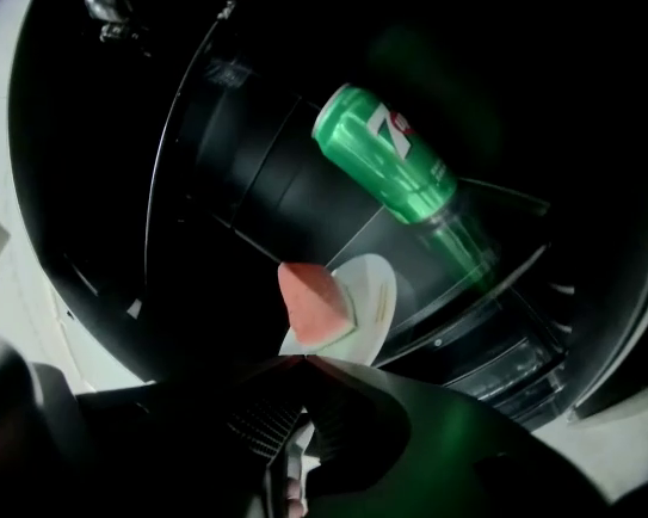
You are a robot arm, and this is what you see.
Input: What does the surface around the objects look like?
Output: Shiny and black
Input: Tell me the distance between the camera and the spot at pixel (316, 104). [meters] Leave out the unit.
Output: 0.217
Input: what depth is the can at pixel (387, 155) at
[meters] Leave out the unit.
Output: 0.106
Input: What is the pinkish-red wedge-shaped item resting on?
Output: It is resting on a white, rounded object that looks like a small plate.
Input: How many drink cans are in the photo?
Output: There is one drink can.
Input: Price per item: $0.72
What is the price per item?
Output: The price per item is $0.72.
